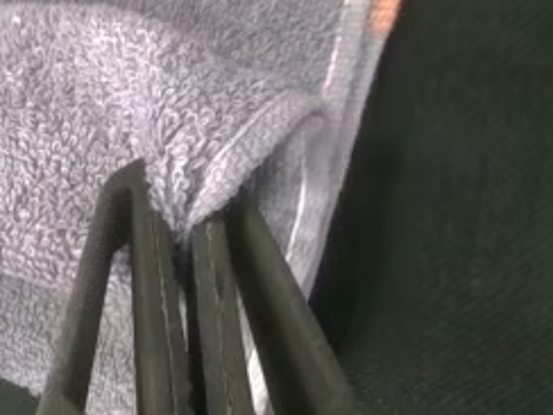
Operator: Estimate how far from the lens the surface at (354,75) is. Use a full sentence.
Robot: The z-distance from the camera to the surface at (354,75) is 18.2 cm.
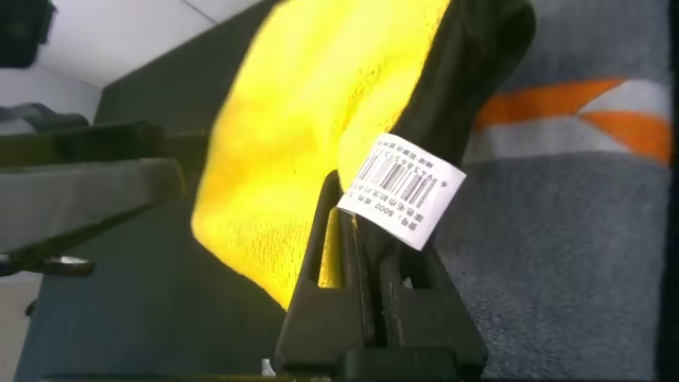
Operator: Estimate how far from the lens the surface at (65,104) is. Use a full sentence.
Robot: The z-distance from the camera to the surface at (65,104) is 68.4 cm.
